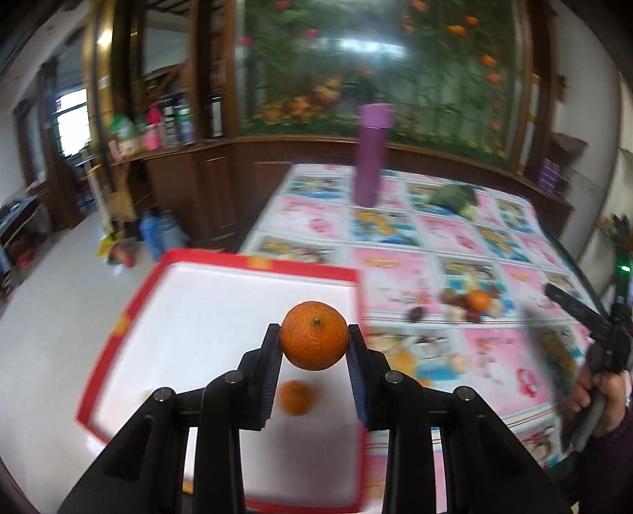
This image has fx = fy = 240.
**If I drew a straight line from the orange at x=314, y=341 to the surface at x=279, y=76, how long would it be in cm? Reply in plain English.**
I get 148.4 centimetres.

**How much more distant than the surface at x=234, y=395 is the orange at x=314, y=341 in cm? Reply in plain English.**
The orange at x=314, y=341 is farther by 3.3 centimetres.

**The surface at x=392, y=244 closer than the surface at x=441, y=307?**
no

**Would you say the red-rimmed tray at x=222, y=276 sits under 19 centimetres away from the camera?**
no

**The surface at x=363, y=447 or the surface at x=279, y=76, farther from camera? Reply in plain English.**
the surface at x=279, y=76

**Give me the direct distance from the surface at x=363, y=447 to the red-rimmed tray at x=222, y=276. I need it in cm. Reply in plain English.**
It comes to 25.6 centimetres.

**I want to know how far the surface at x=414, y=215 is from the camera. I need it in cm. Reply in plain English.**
48.7 centimetres, roughly.

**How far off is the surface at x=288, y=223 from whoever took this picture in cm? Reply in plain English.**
Its depth is about 42.7 centimetres.

